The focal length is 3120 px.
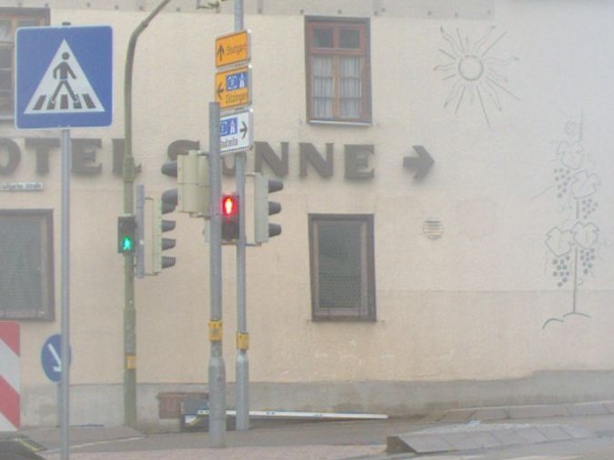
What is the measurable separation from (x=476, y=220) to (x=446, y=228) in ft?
1.70

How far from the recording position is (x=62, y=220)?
47.0m

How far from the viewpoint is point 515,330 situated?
48.6m

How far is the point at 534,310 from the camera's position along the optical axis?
48.8 metres

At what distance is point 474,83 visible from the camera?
48.8 metres

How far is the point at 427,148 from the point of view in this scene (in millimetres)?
48532

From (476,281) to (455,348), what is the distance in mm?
1101

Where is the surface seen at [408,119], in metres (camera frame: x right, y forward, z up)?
(1.58, 48.46, 1.71)

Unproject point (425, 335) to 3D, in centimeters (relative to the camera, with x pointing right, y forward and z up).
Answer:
(183, 4822, -163)

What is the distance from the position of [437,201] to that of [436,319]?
183 cm

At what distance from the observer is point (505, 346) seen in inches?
1913

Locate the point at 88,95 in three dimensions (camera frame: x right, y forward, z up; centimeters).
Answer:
(-157, 2246, 96)

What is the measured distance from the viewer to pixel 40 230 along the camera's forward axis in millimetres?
46853

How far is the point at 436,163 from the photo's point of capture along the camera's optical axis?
4846 centimetres

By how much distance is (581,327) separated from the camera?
49009 millimetres

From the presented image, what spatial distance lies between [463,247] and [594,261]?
2.16 meters
